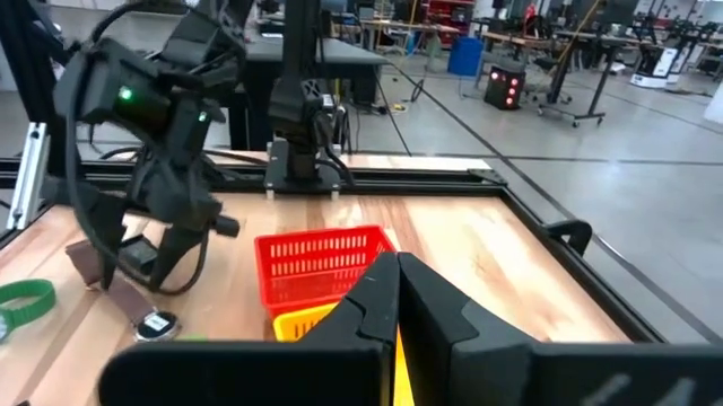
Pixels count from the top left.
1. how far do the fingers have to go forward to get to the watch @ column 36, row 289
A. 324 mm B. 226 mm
B.
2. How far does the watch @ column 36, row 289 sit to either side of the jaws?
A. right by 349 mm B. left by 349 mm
B.
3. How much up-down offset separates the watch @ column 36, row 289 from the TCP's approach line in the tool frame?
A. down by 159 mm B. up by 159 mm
A.
